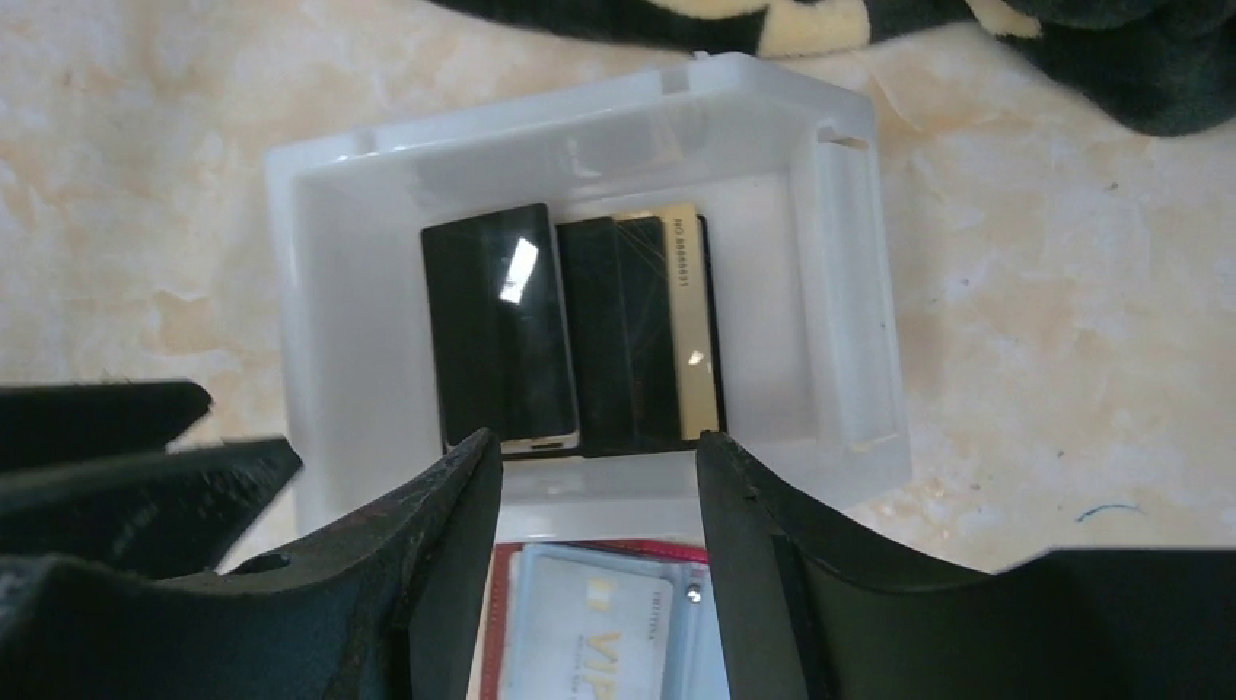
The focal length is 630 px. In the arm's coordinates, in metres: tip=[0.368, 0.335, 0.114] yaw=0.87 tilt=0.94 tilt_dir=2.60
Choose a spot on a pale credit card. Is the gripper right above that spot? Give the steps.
Pale credit card: pixel (593, 645)
Spot straight below the gripper: (653, 422)
Offset right in the image ≈ -0.023 m
Offset up in the image ≈ -0.084 m
Image right, in the arm's axes = (cos(yaw), sin(yaw)) = (cos(0.87), sin(0.87)) = (0.645, 0.764)
Image up, in the arm's axes = (-sin(yaw), cos(yaw)) = (-0.764, 0.645)
Move = offset right × image right + offset up × image up = -0.023 × (0.645, 0.764) + (-0.084) × (-0.764, 0.645) = (0.049, -0.072) m
Target = tip + move = (0.368, 0.335) + (0.049, -0.072) = (0.417, 0.263) m
Distance to move = √(0.049² + (-0.072)²) = 0.087 m
Lined up (within 0.02 m)? 0.087 ≥ 0.02, so no
